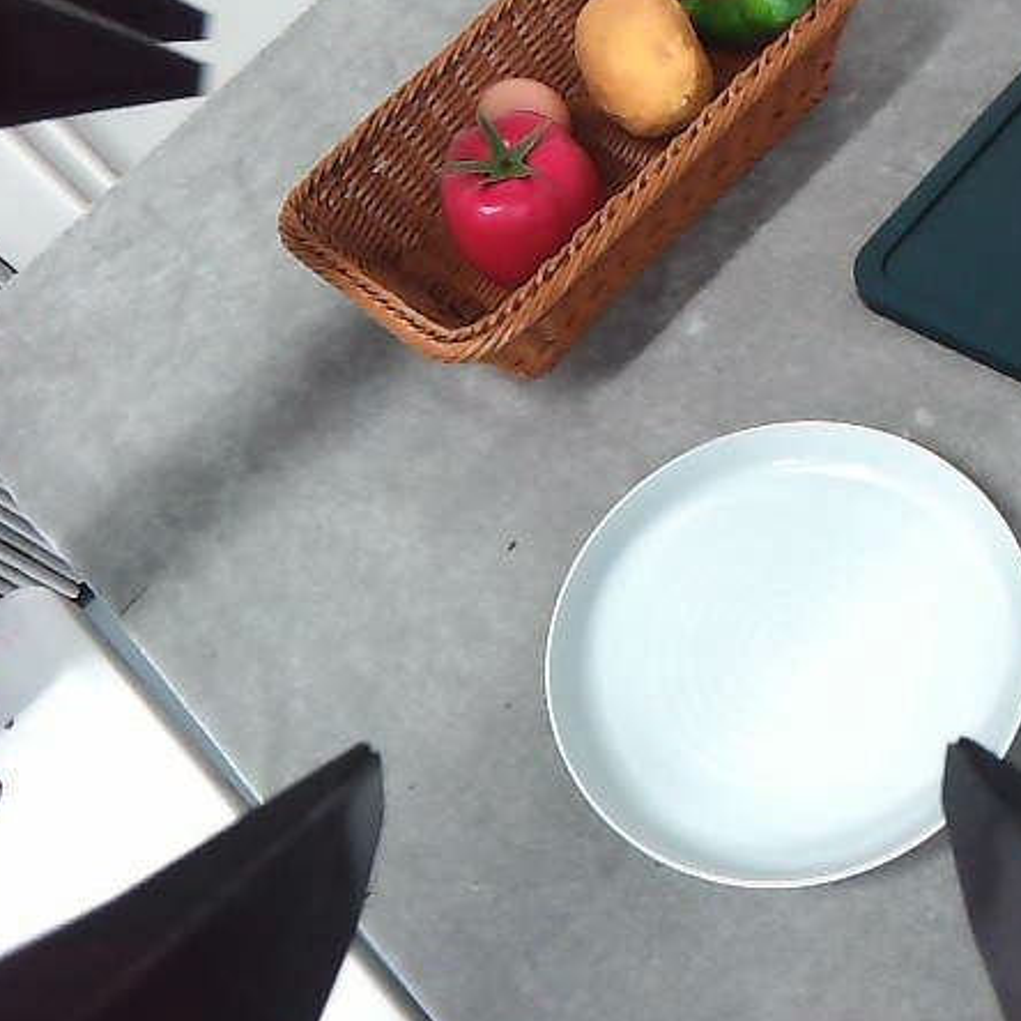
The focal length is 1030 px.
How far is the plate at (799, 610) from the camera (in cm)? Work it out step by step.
Real size ≈ 18.2 cm
Opposite edges: (627, 838), (950, 466)
Size in pixels = sqrt((950 - 627)^2 + (838 - 466)^2) = 493 px
Distance from the camera = focal length * real size / size in pixels = 1030 * 18.2 / 493 = 38.0 cm
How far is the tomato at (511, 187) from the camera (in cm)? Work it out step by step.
Real size ≈ 7.3 cm
Opposite edges: (457, 242), (566, 133)
Size in pixels = sqrt((566 - 457)^2 + (242 - 133)^2) = 154 px
Distance from the camera = focal length * real size / size in pixels = 1030 * 7.3 / 154 = 48.8 cm
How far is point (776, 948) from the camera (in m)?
0.348
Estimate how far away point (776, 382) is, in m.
0.463
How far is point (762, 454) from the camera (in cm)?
43.3
